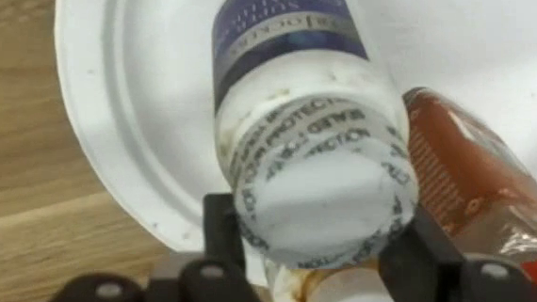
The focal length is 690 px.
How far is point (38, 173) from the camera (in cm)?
27.3
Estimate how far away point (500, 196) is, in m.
0.197
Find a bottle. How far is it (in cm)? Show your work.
Location: (308, 102)
Endpoints: (216, 145), (397, 90)
Apparent size = √((397 − 216)² + (145 − 90)²) = 189 px
Real size ≈ 4.5 cm
Distance = focal length × real size ÷ apparent size = 690 × 4.5 ÷ 189 = 16.4 cm
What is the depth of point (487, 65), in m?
0.250
